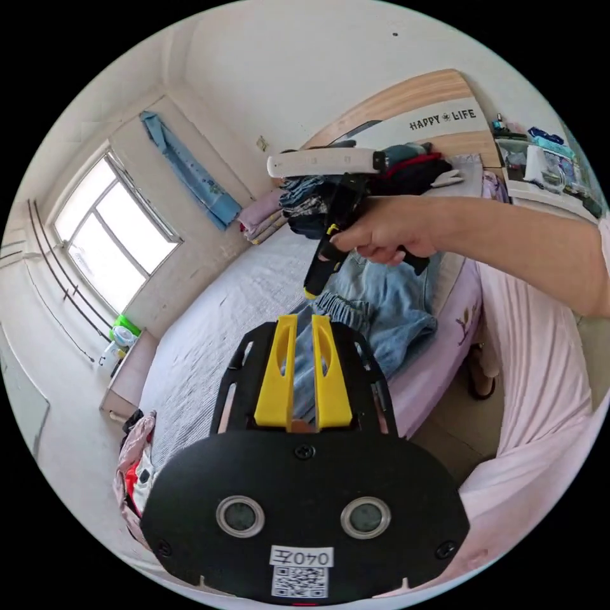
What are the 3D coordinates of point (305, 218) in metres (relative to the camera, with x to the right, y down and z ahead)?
(-0.014, -0.435, 0.784)

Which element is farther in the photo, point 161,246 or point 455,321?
point 161,246

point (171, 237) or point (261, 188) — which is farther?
point (261, 188)

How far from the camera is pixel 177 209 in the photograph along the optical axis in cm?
149.5

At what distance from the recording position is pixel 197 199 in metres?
1.530

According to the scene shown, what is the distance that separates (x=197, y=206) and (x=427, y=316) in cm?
230.4

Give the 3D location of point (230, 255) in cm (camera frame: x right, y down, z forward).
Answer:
(-92.9, -66.0, 194.7)

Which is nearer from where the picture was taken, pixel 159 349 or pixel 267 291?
pixel 267 291

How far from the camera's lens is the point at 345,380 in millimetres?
77

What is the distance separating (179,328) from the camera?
1381mm

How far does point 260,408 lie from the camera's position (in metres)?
0.064

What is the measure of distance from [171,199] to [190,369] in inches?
77.62

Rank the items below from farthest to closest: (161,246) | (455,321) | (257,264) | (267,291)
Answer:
(161,246)
(257,264)
(267,291)
(455,321)

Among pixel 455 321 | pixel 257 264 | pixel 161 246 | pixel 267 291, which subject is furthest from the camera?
pixel 161 246

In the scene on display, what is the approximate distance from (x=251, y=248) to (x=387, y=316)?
186.1cm

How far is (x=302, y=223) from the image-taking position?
0.815 m

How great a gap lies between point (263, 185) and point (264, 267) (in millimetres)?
1488

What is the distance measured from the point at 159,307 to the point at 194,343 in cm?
142.9

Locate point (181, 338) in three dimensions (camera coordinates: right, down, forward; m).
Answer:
(-0.933, 0.205, 1.109)

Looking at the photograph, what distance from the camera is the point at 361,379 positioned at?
7.7 centimetres

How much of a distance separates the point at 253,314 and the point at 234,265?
51.82 inches

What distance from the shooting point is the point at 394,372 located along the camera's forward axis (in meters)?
0.235

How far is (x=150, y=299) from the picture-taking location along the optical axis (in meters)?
1.611
